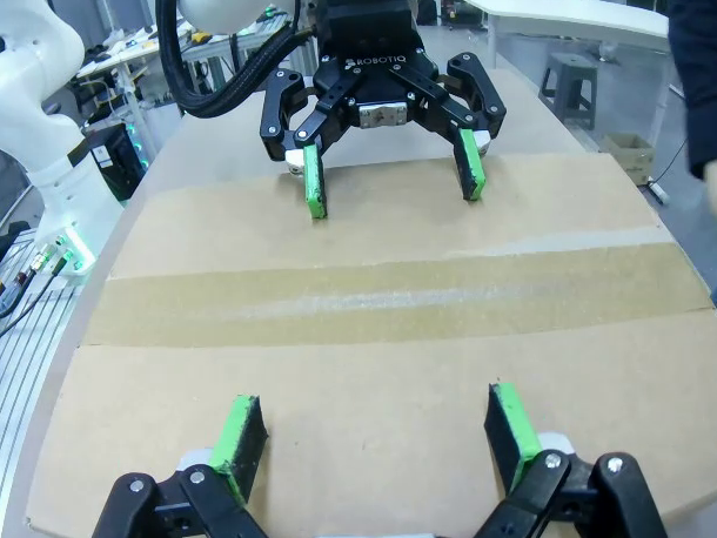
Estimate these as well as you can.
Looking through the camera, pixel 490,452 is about 13 centimetres away.
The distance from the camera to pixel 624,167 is 169 centimetres.
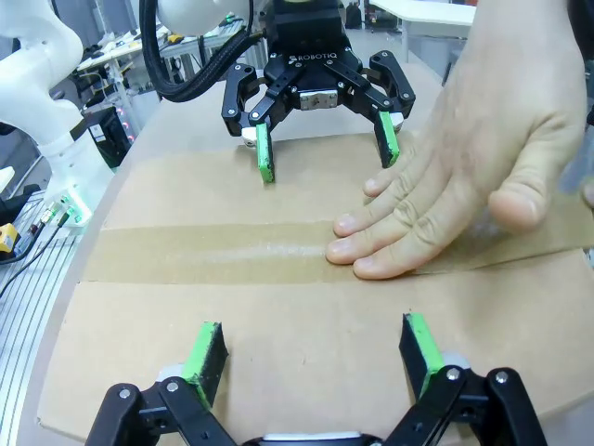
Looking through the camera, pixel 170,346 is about 15 centimetres away.
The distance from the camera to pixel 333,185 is 23 centimetres.
